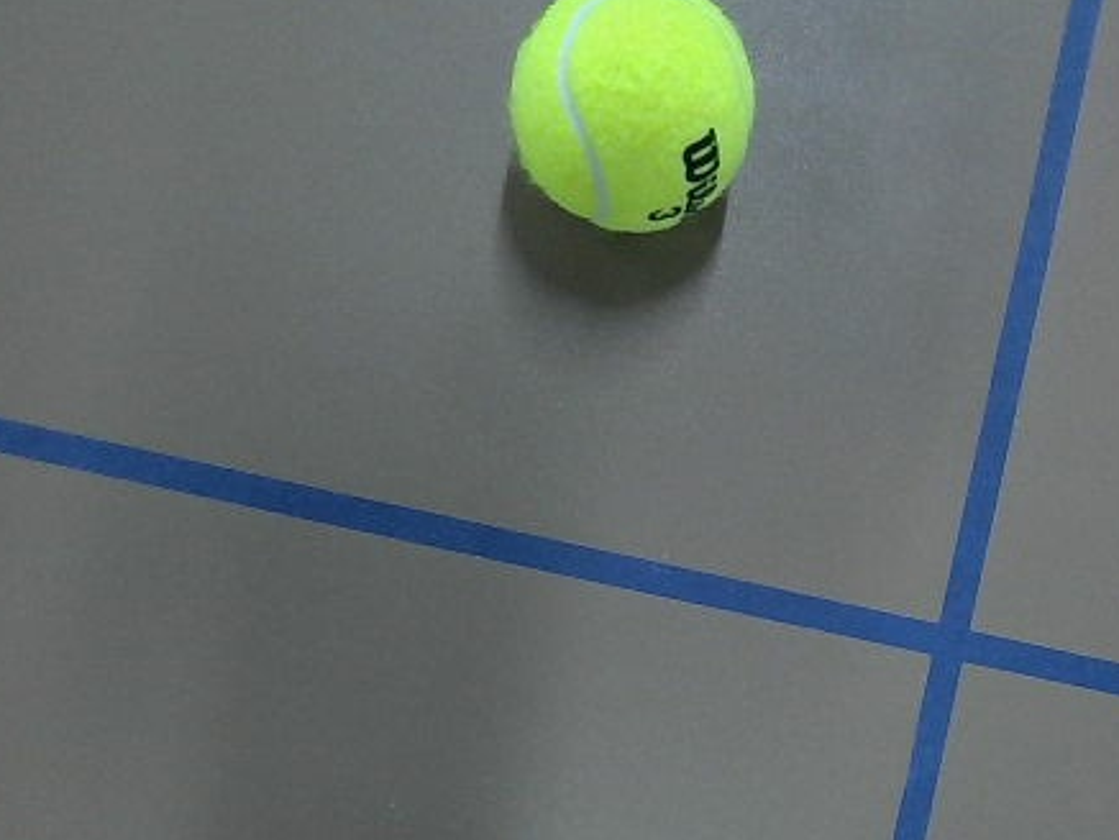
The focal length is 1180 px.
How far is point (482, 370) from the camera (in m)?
0.362
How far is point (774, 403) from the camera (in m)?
0.369
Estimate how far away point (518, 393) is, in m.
0.363
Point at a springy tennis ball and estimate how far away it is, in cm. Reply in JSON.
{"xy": [631, 98], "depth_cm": 30.7}
